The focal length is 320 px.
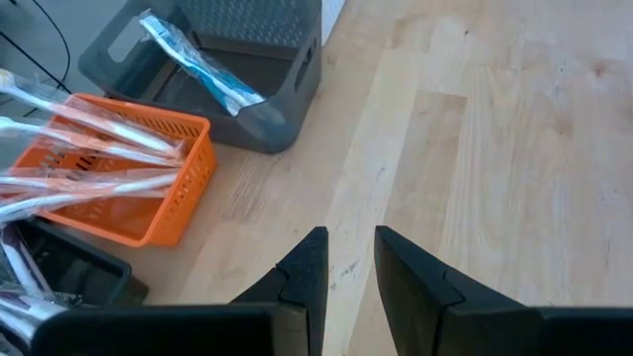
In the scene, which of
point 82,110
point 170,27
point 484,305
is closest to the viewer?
point 484,305

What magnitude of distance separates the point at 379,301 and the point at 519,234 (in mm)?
123

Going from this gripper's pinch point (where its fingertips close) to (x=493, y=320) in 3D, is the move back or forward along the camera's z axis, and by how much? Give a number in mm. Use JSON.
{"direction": "back", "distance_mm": 66}

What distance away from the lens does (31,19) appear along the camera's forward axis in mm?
2008

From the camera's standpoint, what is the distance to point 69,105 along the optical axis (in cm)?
28.6

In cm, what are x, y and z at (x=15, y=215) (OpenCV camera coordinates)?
(-22.5, 2.5, 23.5)

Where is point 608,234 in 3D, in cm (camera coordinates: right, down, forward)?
(22.2, 4.1, 24.3)

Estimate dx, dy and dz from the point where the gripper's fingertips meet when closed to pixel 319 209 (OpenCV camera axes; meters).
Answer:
(-0.009, 0.005, 0.171)

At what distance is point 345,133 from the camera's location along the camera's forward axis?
0.313 meters

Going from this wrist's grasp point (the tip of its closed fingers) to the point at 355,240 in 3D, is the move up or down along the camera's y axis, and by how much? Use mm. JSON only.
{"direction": "down", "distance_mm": 30}

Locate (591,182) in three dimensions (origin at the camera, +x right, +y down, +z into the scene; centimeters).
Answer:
(22.7, 0.1, 26.3)

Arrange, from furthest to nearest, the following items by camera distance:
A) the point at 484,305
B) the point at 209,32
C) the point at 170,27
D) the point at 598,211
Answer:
the point at 209,32 → the point at 170,27 → the point at 598,211 → the point at 484,305

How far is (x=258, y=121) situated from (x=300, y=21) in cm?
13.0

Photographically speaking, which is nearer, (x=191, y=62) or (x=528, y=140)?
(x=528, y=140)

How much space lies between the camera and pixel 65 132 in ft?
0.918

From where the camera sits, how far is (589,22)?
34.2 cm

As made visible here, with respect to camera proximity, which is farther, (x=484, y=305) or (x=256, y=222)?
(x=256, y=222)

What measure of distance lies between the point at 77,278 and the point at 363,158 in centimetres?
27.1

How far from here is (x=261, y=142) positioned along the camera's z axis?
0.968ft

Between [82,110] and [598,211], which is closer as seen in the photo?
[598,211]

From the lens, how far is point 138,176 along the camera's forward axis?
0.918 ft

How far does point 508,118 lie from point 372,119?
0.128 metres

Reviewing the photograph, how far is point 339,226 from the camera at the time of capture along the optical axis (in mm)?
272

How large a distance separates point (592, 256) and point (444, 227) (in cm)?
10.7

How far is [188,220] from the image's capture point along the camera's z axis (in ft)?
0.937

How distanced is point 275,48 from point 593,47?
1.099 ft

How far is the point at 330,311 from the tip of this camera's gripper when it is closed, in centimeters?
15.4
